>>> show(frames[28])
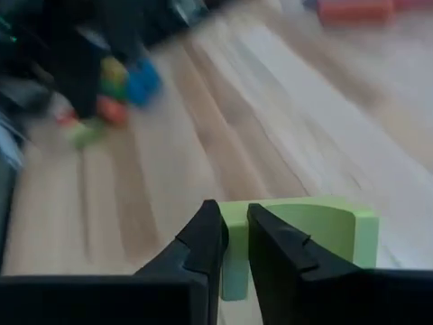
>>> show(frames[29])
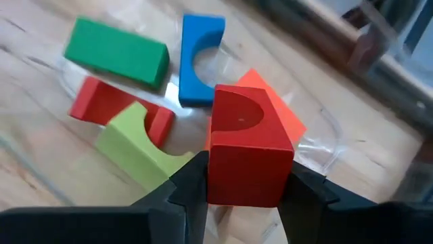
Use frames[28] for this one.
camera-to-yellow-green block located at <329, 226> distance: 11.1 cm
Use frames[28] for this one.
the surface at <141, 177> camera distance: 39.2 cm
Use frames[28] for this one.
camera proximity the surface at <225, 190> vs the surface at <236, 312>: the surface at <236, 312>
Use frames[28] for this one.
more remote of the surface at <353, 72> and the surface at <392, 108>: the surface at <353, 72>
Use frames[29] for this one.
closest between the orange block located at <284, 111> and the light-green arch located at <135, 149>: the light-green arch
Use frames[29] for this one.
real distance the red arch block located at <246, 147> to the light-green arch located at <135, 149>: 8.8 cm
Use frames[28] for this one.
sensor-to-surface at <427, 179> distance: 25.8 cm
